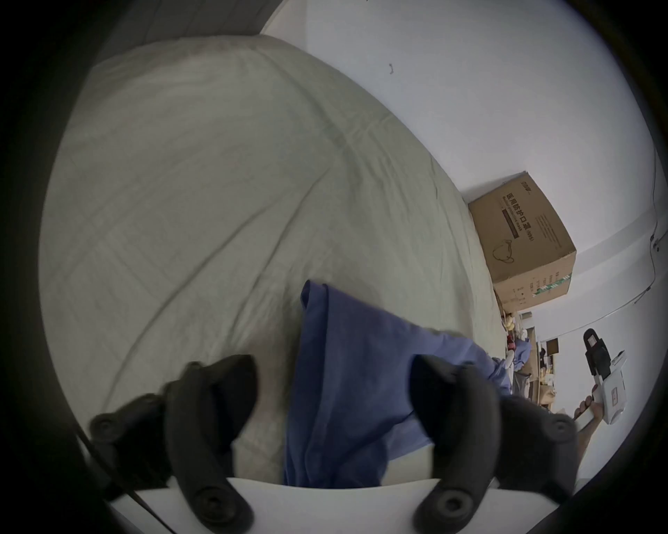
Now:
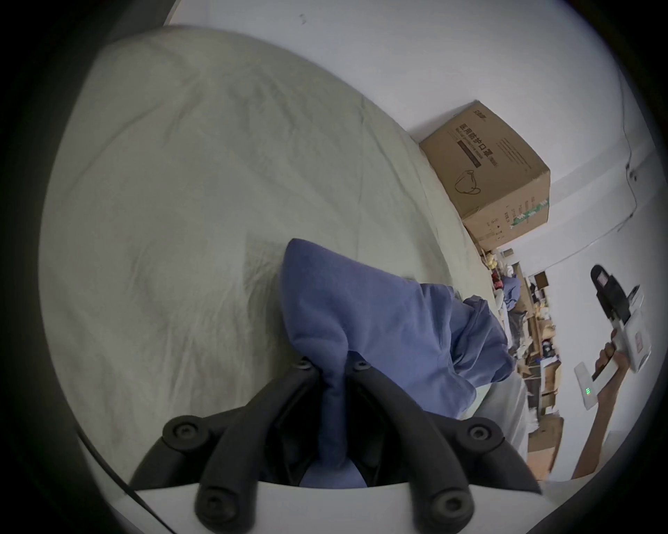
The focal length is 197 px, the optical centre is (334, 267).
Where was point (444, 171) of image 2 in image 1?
[485, 236]
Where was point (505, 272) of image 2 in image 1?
[520, 335]
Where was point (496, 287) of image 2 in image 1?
[509, 348]
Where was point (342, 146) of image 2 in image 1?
[435, 232]
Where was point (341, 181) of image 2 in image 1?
[438, 268]
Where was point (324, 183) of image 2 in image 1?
[432, 271]
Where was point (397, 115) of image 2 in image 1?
[455, 175]
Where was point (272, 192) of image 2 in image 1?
[416, 281]
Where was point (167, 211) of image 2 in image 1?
[379, 292]
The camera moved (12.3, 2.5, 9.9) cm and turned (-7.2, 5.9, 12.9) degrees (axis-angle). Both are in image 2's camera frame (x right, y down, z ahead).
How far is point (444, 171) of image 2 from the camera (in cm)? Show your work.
In image 1: (485, 236)
Lens distortion: too large to triangulate
Estimated depth: about 81.9 cm
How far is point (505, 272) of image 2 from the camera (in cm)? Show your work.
In image 1: (520, 335)
Lens distortion: too large to triangulate
Estimated depth: about 92.1 cm
